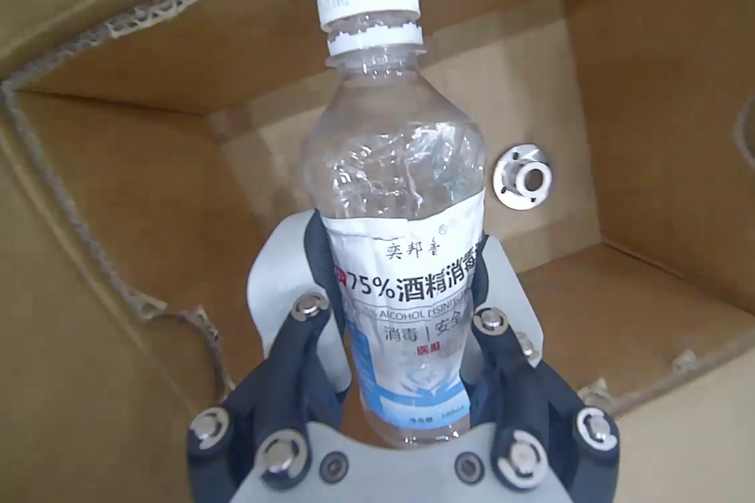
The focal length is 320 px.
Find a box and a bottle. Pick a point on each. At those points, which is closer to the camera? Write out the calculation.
Box: pixel (634, 33), depth ≈ 21.1 cm
Bottle: pixel (394, 160), depth ≈ 9.3 cm
Comparison: 9.3 < 21.1
Answer: bottle
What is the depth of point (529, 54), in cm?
26.4
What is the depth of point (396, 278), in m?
0.10
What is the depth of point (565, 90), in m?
0.28
